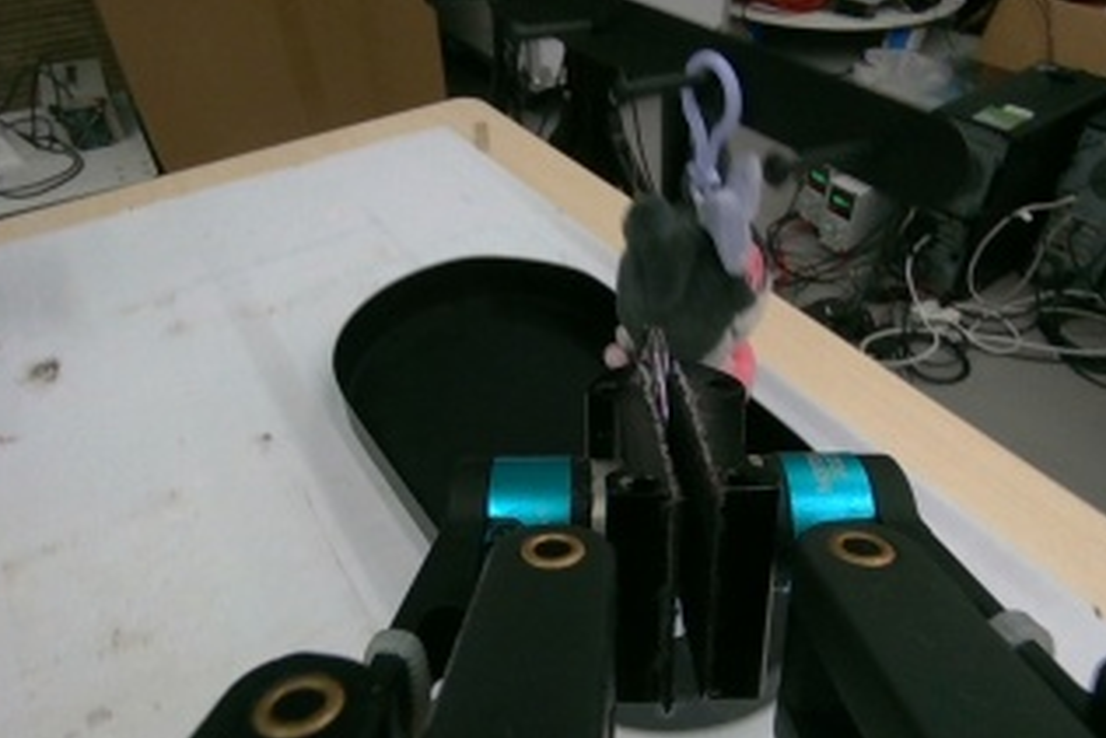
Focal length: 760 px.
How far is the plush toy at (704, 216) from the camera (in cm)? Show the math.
Real size ≈ 4.2 cm
Endpoints: (630, 206), (751, 223)
Size in the image = √((751 − 630)² + (223 − 206)²) = 122 px
Distance from the camera = focal length × real size / size in the image = 760 × 4.2 / 122 = 26.2 cm
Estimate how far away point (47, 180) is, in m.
1.83
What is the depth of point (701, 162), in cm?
25.7
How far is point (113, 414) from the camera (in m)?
0.40
